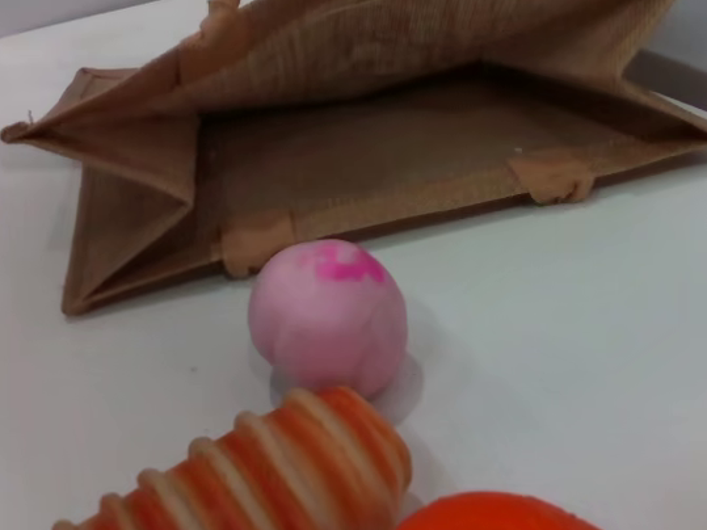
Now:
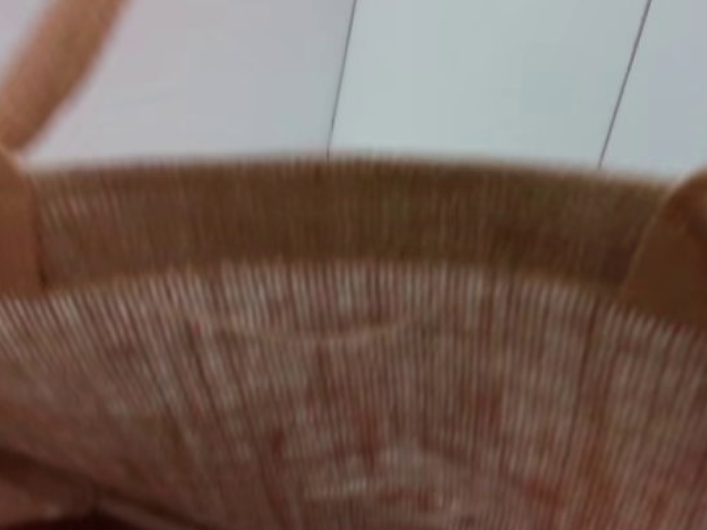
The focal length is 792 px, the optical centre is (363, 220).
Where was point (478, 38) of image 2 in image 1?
out of view
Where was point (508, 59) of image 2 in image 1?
out of view
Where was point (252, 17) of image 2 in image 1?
out of view
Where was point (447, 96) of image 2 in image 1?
out of view
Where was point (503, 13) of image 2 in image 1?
out of view
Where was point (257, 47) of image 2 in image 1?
out of view
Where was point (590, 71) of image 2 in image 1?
out of view
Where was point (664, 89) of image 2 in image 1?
out of view
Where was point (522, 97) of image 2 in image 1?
out of view
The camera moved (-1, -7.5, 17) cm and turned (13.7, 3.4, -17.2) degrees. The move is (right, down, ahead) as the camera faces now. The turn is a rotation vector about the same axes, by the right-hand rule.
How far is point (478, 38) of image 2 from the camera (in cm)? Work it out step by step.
Same point in image 1: out of view, so can't triangulate
Depth ≈ 63.0 cm
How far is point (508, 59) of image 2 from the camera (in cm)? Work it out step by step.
Same point in image 1: out of view, so can't triangulate
Depth ≈ 60.5 cm
